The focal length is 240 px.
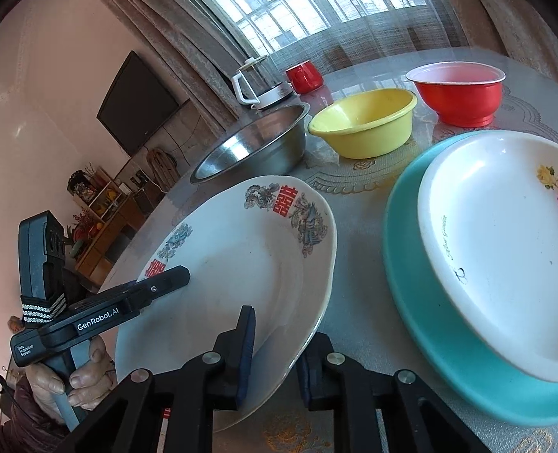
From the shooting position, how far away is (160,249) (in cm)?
21.6

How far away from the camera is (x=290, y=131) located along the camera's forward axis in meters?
0.220

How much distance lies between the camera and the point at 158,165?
6.093 ft

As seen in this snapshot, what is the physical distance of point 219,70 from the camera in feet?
3.217

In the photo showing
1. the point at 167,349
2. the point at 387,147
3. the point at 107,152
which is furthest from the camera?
the point at 107,152

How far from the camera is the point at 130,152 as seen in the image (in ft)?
6.205

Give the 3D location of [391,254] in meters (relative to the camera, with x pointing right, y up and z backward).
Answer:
(0.058, -0.013, -0.111)

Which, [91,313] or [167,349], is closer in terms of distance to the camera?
[91,313]

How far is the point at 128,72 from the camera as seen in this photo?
119.2 centimetres

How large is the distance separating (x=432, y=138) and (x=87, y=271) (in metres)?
2.914

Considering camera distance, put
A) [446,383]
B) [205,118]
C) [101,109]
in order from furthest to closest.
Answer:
[101,109]
[205,118]
[446,383]

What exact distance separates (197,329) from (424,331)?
148 millimetres

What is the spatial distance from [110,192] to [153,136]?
1506mm

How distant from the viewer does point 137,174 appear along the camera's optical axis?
2.174m

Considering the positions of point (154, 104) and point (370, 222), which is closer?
point (370, 222)

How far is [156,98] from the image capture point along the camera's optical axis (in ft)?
4.423

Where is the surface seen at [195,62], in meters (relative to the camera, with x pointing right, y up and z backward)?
(-0.414, 0.852, -0.936)

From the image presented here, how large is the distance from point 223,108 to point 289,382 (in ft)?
4.607

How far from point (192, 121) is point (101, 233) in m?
1.788

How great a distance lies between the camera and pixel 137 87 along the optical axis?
1.292m

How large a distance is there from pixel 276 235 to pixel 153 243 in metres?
0.300

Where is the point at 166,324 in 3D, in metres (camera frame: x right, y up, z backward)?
(-0.093, -0.080, -0.166)

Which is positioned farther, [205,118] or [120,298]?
[205,118]
